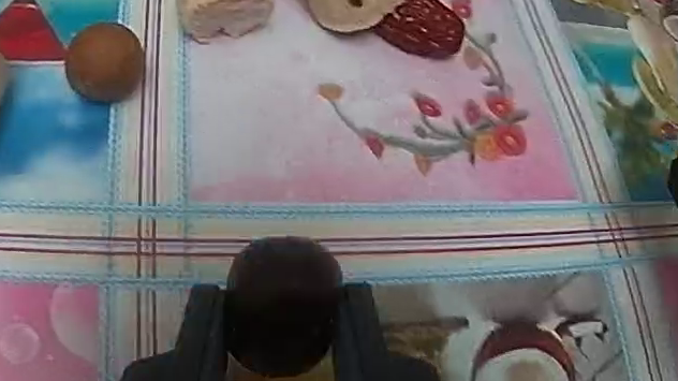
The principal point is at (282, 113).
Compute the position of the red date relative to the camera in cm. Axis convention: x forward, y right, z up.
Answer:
(20.5, 4.7, 3.3)
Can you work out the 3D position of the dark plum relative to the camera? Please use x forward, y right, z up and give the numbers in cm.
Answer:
(10.9, 0.1, -2.8)
